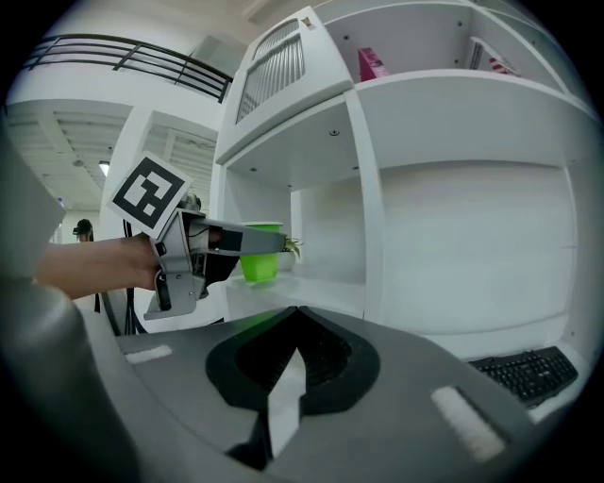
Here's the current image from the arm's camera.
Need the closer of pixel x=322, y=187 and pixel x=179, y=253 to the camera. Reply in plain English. Pixel x=179, y=253 is closer to the camera.
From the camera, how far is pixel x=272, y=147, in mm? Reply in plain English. Estimated at 210 mm.
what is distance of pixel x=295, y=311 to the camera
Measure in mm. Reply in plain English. That's 101 mm.
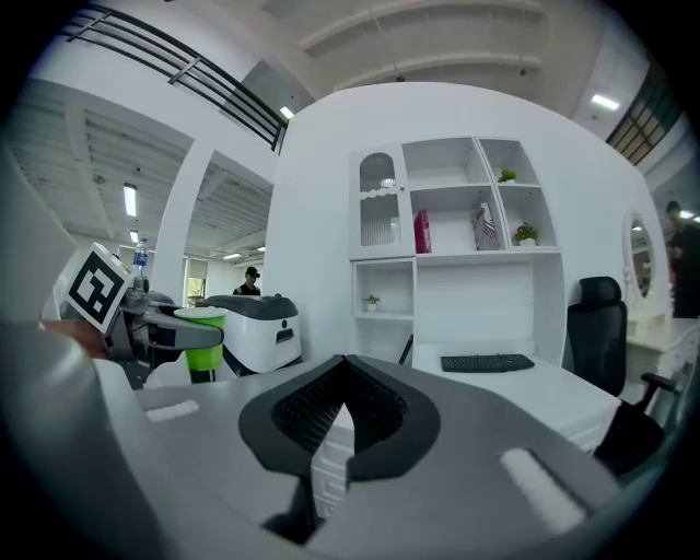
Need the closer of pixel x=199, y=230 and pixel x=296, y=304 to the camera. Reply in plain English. Pixel x=296, y=304 is closer to the camera.
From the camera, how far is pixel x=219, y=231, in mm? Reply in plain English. Estimated at 3137 mm.
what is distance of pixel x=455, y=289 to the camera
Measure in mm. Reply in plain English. That's 798 mm.
